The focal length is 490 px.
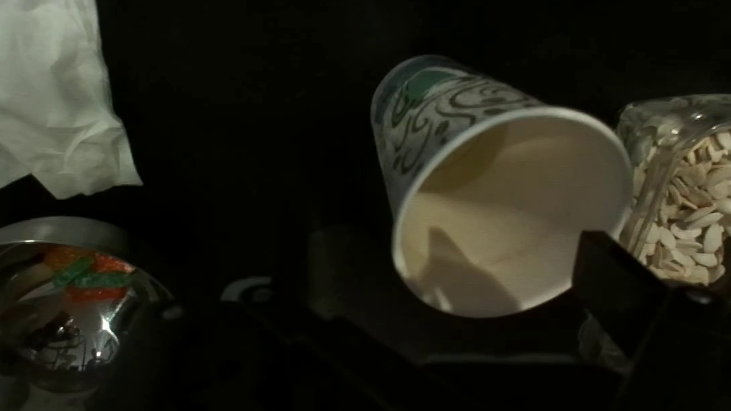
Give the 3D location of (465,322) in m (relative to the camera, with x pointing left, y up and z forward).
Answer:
(-0.073, -0.086, 0.369)

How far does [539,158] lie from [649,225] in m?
0.130

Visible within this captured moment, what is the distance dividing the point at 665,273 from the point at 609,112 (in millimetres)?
120

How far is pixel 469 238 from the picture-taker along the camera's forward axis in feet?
0.669

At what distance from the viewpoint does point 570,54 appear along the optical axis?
0.270 m

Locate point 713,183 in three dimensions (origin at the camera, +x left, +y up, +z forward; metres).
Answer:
(-0.202, 0.013, 0.296)

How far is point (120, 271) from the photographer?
0.907ft

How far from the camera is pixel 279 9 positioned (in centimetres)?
22.8

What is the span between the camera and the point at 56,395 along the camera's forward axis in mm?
249

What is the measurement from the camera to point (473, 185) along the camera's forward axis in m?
0.216

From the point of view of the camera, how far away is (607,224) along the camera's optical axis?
184mm

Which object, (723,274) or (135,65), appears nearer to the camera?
(135,65)

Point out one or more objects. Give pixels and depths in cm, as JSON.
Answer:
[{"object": "cup", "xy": [445, 110], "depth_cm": 17.4}]

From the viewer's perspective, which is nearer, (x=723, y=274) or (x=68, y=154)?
(x=68, y=154)

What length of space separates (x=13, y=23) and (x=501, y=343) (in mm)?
364

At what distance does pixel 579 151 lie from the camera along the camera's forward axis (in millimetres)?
179

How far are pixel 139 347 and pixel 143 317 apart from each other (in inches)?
0.44

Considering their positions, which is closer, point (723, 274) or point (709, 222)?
point (709, 222)
